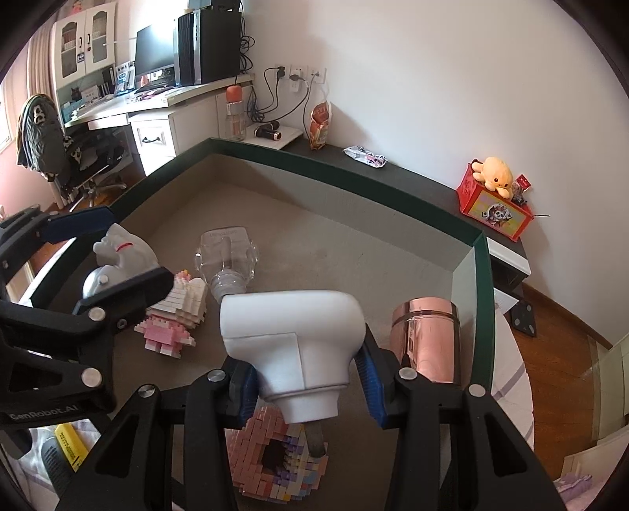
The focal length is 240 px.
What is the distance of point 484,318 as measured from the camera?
0.119 metres

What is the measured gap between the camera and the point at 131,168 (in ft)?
5.200

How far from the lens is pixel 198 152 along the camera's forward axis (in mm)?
206

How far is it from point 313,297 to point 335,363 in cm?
2.6

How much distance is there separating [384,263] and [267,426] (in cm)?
15.5

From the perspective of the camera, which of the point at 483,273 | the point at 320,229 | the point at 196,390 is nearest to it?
the point at 196,390

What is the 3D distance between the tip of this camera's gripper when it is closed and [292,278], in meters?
0.062

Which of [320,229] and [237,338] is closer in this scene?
[237,338]

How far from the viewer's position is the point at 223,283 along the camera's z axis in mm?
147

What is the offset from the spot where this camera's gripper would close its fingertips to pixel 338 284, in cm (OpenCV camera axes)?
(2.0, -2.5, 5.2)

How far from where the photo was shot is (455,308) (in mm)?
128

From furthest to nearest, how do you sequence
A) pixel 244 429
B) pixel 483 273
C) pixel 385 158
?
pixel 385 158 → pixel 483 273 → pixel 244 429

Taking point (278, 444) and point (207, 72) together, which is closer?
point (278, 444)

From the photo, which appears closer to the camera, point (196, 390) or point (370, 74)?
point (196, 390)

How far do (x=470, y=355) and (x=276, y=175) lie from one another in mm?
214

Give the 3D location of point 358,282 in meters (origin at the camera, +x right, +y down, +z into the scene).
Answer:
(0.037, 0.010, 0.185)

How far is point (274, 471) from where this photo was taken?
85 mm

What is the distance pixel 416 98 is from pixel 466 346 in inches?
41.19

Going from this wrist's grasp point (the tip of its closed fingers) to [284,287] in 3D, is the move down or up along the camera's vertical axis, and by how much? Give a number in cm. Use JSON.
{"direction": "up", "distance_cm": 2.3}

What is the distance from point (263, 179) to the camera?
224 mm

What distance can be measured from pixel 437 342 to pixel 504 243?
1001 mm

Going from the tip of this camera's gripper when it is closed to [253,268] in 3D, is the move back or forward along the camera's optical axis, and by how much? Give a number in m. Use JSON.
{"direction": "forward", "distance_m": 0.038}

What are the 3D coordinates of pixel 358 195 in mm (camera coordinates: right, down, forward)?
(41, -63, 195)

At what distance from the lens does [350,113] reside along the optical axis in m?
0.927

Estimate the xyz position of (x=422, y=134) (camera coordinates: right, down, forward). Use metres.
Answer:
(0.493, -0.590, 0.861)

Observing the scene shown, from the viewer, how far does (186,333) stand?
0.129 metres

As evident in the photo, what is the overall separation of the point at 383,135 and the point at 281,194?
3.158 feet
